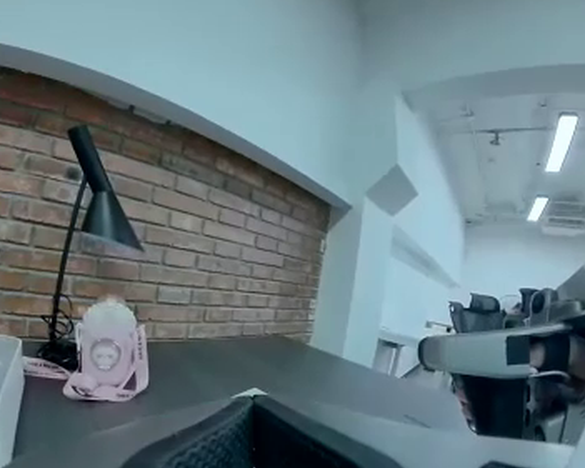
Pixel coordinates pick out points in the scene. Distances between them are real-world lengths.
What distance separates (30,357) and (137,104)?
0.694m

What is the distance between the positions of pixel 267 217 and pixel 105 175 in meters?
0.657

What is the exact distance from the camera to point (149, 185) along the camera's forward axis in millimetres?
671

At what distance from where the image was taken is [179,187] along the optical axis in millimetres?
746

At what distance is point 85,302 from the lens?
510 millimetres

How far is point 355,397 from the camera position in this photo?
543mm

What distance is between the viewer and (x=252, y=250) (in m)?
0.975

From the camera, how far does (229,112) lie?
2.438 feet

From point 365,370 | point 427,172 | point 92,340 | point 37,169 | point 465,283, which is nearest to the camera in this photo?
point 92,340

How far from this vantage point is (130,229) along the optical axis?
48.6 centimetres

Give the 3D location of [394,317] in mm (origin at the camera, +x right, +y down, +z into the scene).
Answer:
(980, 755, 2283)

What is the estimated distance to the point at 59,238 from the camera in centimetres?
47.3

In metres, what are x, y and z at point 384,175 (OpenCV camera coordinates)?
(0.448, -0.289, 1.248)

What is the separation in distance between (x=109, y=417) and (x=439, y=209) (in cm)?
352.0

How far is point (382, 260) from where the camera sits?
4.788ft

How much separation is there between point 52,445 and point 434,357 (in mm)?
430

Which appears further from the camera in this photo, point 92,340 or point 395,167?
point 395,167

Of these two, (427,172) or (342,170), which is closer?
(342,170)

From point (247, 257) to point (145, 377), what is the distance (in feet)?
2.042

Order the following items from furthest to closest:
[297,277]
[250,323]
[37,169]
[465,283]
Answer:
[465,283] → [297,277] → [250,323] → [37,169]

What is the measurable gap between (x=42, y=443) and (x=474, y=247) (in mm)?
5557

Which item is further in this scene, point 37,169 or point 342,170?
point 342,170

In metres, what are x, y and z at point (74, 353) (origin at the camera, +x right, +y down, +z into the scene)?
(-0.452, 0.241, 0.367)
